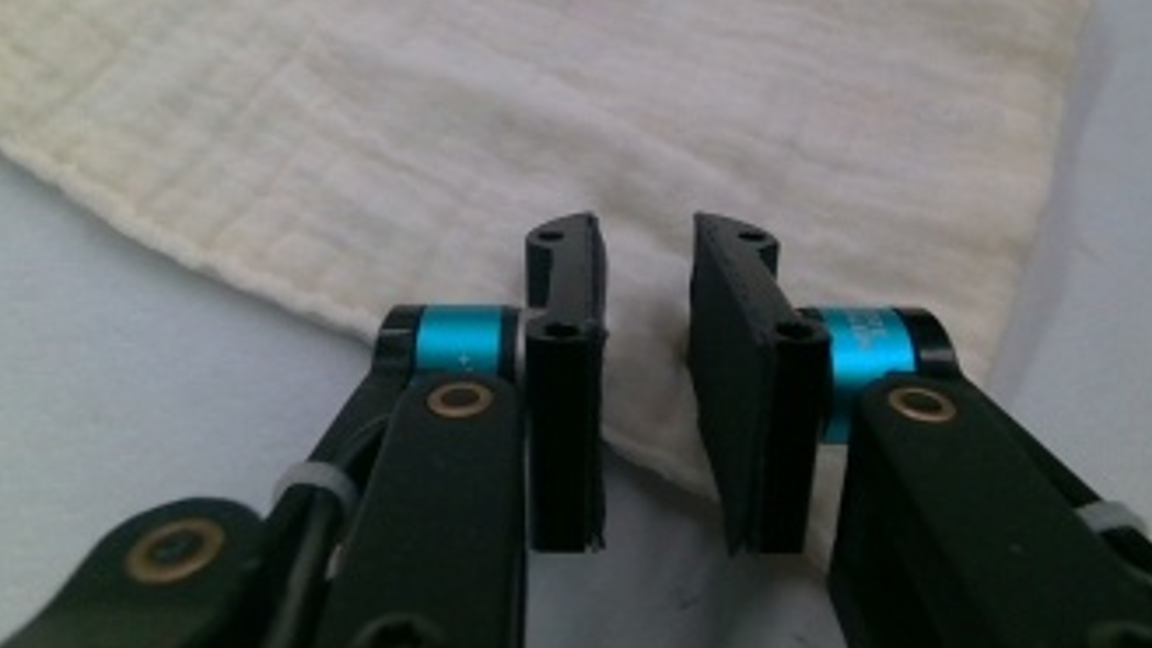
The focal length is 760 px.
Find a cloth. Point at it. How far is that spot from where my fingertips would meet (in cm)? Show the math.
Where the fingertips would meet: at (635, 295), depth ≈ 11.4 cm
Cloth: at (344, 43), depth ≈ 14.0 cm
Ahead = object depth - fingertip depth = 14.0 - 11.4 = 2.6 cm
Right of the fingertips ≈ -5.1 cm
Down from the fingertips ≈ -4.5 cm
Straight-line distance = √(ahead² + right² + down²) = √(2.6² + (-5.1)² + (-4.5)²) = 7.3 cm
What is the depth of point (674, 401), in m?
0.09
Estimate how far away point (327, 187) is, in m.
0.12
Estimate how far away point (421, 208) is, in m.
0.12
